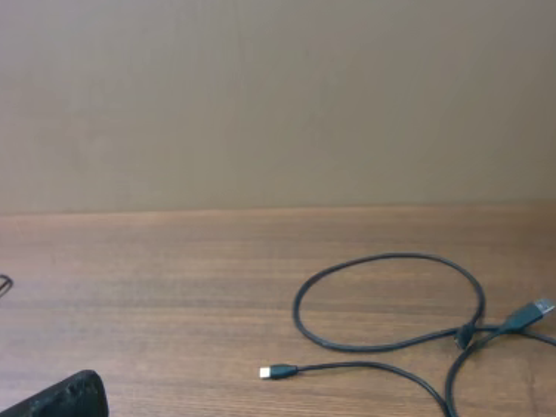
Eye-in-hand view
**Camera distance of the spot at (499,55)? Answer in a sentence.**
The camera is separated from the spot at (499,55) by 51.5 cm.

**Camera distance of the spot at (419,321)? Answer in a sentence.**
The camera is separated from the spot at (419,321) by 39.4 cm.

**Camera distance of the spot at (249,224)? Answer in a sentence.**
The camera is separated from the spot at (249,224) by 63.5 cm.

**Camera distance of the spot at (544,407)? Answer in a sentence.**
The camera is separated from the spot at (544,407) by 29.1 cm.

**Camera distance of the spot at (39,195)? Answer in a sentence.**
The camera is separated from the spot at (39,195) by 77.9 cm.

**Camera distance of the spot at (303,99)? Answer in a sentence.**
The camera is separated from the spot at (303,99) by 60.0 cm.

